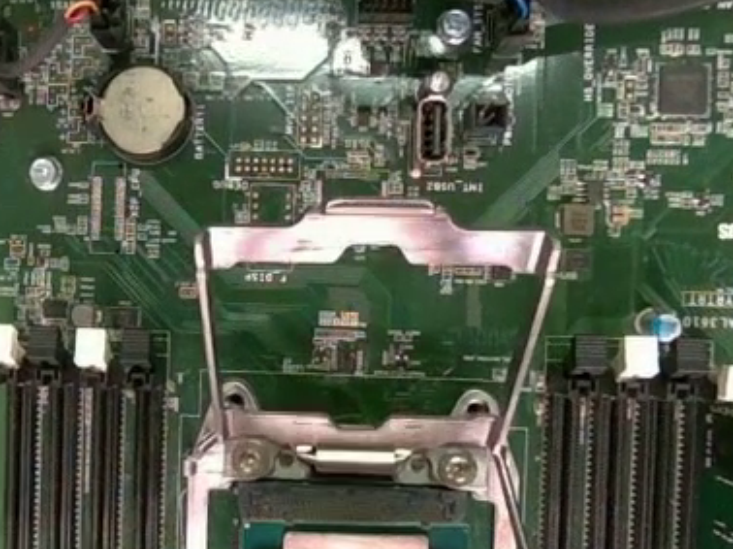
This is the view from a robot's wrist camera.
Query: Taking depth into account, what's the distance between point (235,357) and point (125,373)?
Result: About 2.6 cm
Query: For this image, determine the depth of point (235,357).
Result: About 17.6 cm
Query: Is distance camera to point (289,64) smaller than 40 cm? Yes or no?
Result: Yes
